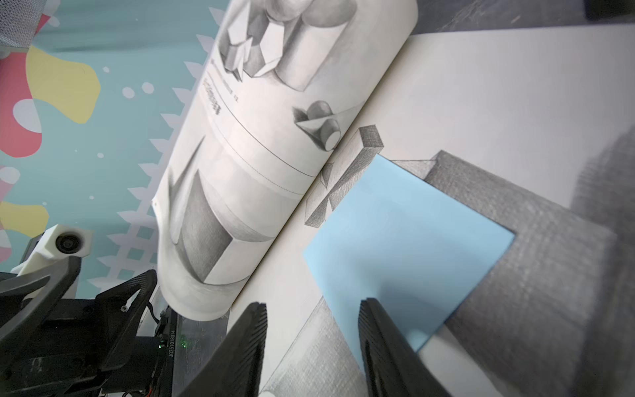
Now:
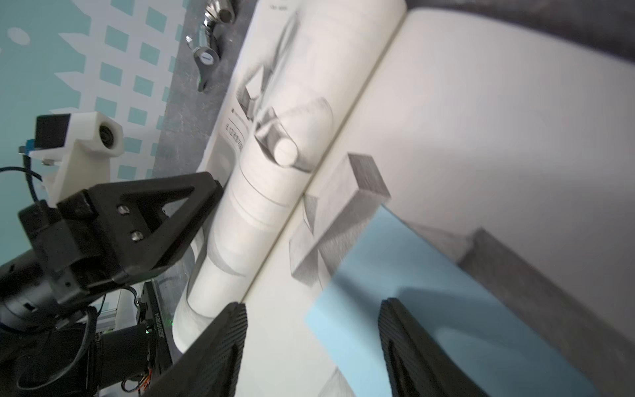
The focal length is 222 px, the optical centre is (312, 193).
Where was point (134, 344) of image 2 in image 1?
[143, 355]
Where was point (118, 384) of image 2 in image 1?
[119, 394]
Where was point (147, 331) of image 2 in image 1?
[160, 346]
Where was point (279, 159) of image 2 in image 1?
moved
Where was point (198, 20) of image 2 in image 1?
hidden
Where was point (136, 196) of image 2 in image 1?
moved
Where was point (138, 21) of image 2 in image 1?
hidden
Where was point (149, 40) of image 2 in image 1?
hidden
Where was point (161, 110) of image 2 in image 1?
hidden
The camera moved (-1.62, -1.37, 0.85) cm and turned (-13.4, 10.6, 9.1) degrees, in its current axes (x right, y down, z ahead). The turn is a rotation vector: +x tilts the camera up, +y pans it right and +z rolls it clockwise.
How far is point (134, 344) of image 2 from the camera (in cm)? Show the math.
Same point in image 1: (143, 355)
Lens distortion: small, but non-square pixels can throw off triangulation
Estimated depth ~ 31.2 cm
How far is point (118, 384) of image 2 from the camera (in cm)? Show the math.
Same point in image 1: (119, 394)
Lens distortion: small, but non-square pixels can throw off triangulation
Estimated depth ~ 29.2 cm
